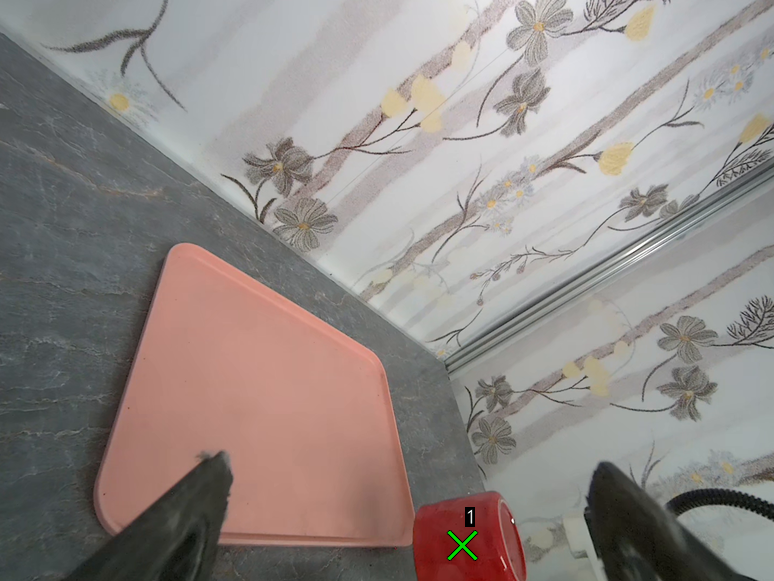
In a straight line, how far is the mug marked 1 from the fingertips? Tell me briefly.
Around 30.3 centimeters, I'd say.
